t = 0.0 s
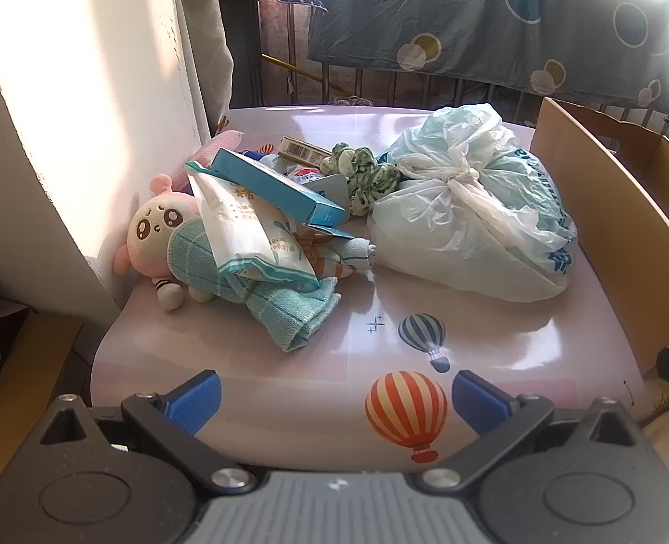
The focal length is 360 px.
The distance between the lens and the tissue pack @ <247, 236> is 25.0 cm.
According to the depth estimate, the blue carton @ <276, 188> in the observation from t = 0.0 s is 28.5 cm from the camera.
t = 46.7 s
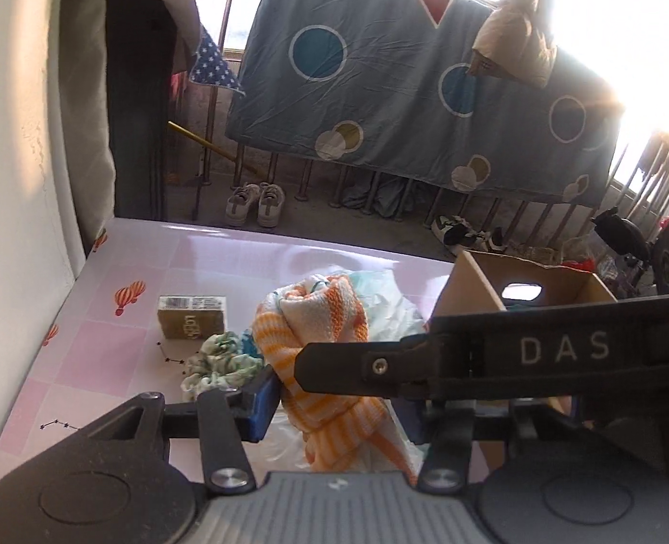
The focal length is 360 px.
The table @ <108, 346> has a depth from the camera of 34.3 cm.
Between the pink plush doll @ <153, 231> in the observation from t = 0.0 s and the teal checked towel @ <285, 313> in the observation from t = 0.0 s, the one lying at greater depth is the pink plush doll.
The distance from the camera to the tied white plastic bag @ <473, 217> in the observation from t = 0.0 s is 29.5 cm.
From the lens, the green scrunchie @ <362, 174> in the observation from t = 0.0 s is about 37.0 cm away.
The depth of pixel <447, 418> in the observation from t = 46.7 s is 8.4 cm.
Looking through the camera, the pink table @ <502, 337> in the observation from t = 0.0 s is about 28.9 cm away.
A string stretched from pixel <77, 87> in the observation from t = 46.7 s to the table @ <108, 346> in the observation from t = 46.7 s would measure 31.6 cm.
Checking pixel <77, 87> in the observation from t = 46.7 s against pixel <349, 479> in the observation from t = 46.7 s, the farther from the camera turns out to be pixel <77, 87> in the observation from t = 46.7 s.
